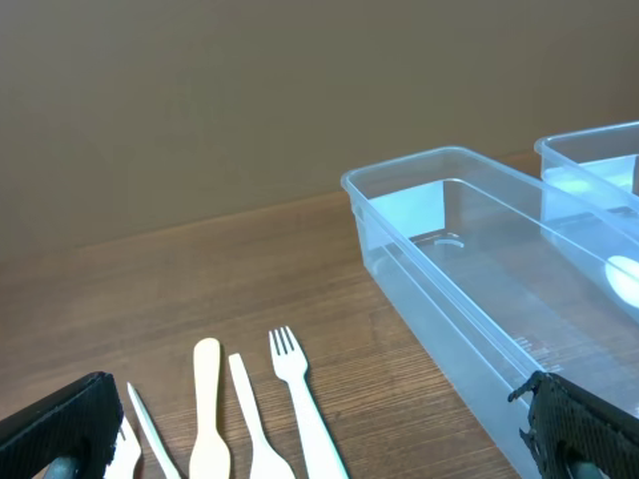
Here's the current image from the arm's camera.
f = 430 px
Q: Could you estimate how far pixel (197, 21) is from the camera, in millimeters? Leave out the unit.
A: 499
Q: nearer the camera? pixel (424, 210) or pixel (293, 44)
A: pixel (424, 210)
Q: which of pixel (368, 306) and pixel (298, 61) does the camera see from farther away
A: pixel (298, 61)
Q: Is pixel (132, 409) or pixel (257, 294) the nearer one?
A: pixel (132, 409)
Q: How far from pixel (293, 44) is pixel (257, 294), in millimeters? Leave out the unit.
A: 308
